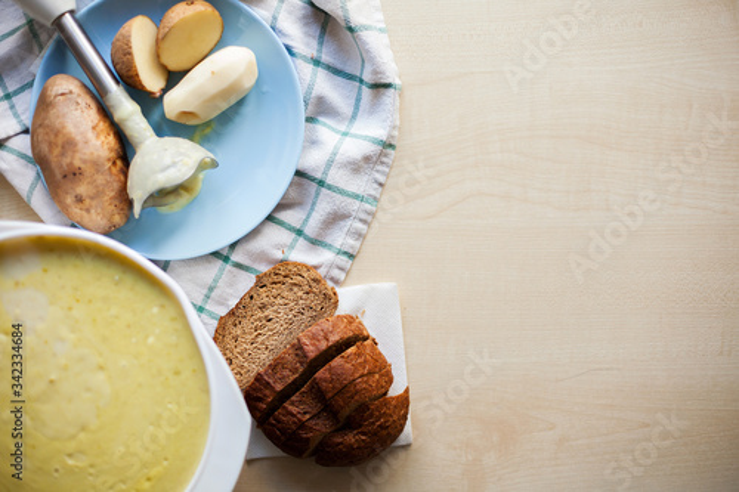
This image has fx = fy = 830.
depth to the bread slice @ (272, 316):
77.5 centimetres.
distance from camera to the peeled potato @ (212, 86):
74.6 centimetres.
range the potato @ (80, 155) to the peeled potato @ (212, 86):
13.0 centimetres.
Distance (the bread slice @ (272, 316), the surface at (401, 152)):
20.1 centimetres.
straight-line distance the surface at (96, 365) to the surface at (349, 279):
28.7 centimetres.
